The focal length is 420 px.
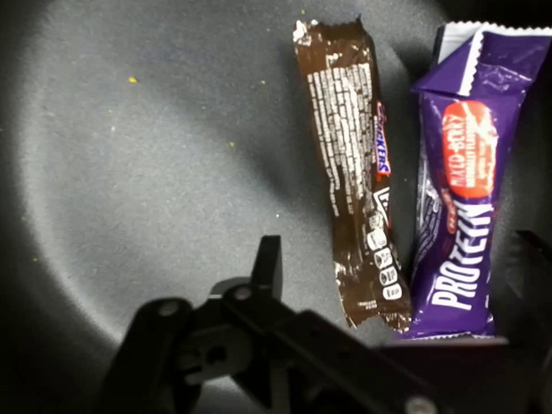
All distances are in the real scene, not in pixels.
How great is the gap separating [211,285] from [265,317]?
113 mm

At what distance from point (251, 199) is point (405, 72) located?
0.09m

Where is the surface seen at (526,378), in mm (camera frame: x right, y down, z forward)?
(49, 33, 78)

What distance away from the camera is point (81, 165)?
19.4cm

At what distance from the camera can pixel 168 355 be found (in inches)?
3.67

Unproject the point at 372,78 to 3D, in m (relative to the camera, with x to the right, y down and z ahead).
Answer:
(0.037, -0.050, 0.158)

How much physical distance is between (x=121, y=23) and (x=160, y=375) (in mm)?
147

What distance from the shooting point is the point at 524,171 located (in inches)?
7.24

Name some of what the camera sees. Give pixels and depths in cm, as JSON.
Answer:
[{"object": "purple protein bar", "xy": [470, 229], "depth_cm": 16.2}, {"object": "black pan", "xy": [134, 173], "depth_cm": 19.5}]

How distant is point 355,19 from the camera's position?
17.5cm

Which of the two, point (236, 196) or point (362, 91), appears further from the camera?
point (236, 196)

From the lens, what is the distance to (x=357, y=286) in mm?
183

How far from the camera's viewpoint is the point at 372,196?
168 millimetres

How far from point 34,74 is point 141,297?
0.11m

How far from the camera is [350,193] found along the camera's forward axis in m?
0.17

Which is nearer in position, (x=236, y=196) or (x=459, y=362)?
(x=459, y=362)

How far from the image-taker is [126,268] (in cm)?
20.8

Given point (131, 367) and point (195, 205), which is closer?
point (131, 367)
